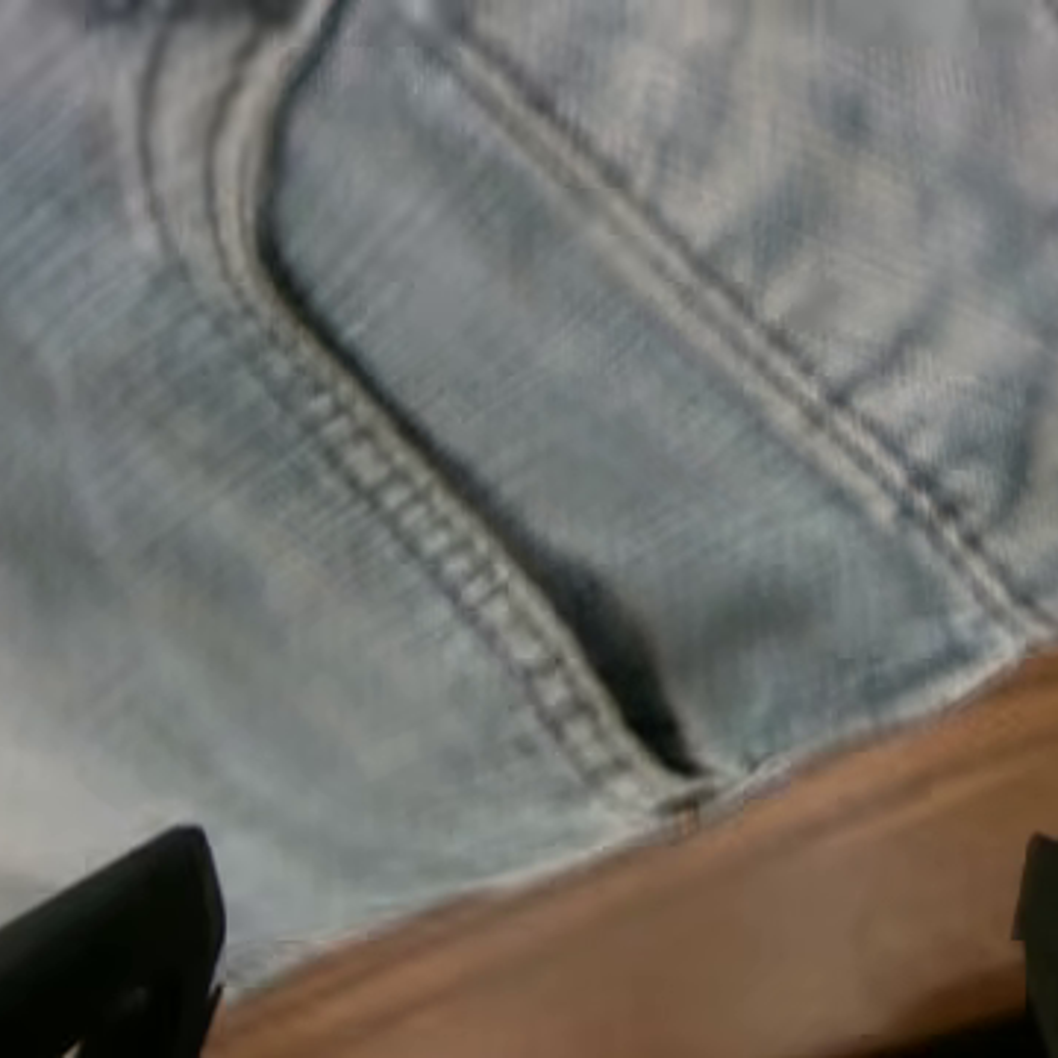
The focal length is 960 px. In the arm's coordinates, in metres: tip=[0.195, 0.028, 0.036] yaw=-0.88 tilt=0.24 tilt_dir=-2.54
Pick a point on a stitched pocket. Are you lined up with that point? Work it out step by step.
Stitched pocket: at (677, 383)
Going straight down, the gripper lands at: (649, 563)
Gap right in the image ≈ 0.003 m
Gap up in the image ≈ 0.027 m
Image right, in the arm's axes = (cos(yaw), sin(yaw)) = (cos(-0.88), sin(-0.88)) = (0.637, -0.771)
Image up, in the arm's axes = (-sin(yaw), cos(yaw)) = (0.771, 0.637)
Move = gap right · image right + gap up · image up = 0.003 · (0.637, -0.771) + 0.027 · (0.771, 0.637) = (0.023, 0.015) m
New position = tip + move = (0.195, 0.028) + (0.023, 0.015) = (0.218, 0.043) m
Distance to move = √(0.023² + 0.015²) = 0.027 m
Lined up (within 0.02 m)? 0.027 ≥ 0.02, so no
